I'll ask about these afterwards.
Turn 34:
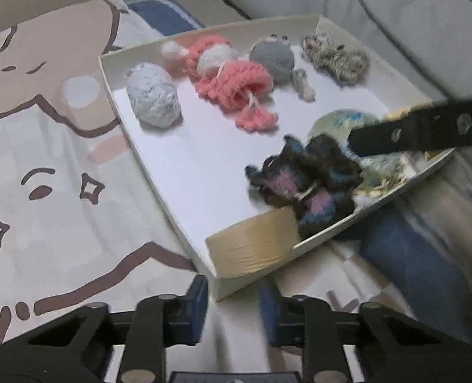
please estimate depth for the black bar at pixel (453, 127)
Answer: Roughly 102mm
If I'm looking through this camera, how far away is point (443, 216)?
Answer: Roughly 312mm
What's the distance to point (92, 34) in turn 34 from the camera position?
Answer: Roughly 404mm
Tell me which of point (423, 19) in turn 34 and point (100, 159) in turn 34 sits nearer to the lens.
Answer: Point (100, 159) in turn 34
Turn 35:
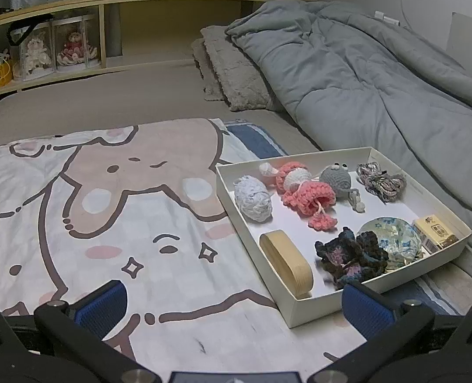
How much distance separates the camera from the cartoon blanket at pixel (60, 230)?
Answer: Roughly 422mm
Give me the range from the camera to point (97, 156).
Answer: Roughly 596mm
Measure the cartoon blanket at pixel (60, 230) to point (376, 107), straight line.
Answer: Roughly 651mm
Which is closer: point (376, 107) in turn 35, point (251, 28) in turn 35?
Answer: Point (376, 107) in turn 35
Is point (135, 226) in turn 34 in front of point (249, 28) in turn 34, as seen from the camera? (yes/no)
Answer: Yes
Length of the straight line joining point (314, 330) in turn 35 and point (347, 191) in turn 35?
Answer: Roughly 252mm
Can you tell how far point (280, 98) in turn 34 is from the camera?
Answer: Roughly 356mm
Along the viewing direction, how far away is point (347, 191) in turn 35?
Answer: Roughly 499mm
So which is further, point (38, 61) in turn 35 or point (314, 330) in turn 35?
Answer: Point (38, 61) in turn 35
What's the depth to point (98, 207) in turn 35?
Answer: Roughly 473mm
